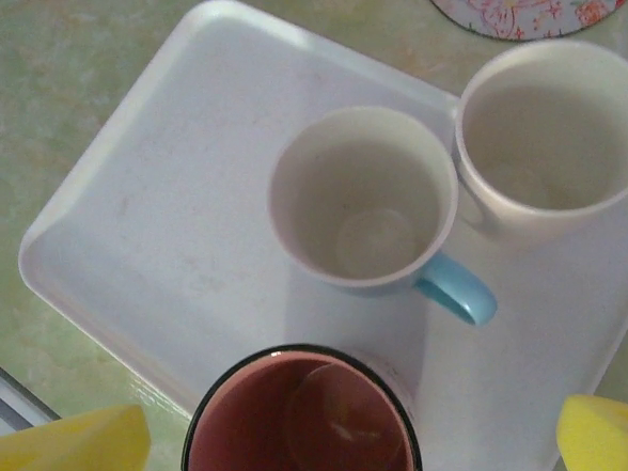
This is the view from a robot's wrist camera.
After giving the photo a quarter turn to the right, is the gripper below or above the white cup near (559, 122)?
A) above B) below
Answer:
A
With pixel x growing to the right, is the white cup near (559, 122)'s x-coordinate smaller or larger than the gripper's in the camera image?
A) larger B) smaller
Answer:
A
